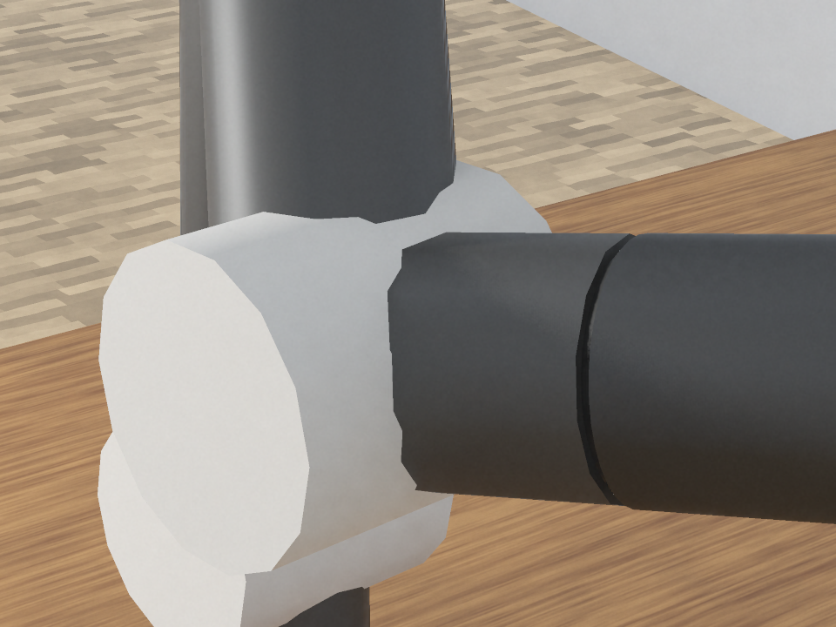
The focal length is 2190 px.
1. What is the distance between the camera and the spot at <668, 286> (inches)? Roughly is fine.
About 17in from the camera.
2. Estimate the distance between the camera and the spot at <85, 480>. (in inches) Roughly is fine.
The camera is 39in from the spot at <85, 480>.
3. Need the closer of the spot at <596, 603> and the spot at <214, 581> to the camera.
The spot at <214, 581>, I think.
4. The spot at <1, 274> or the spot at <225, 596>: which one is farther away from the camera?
I'd go with the spot at <1, 274>.
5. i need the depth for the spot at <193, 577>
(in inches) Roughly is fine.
Its depth is about 25in.
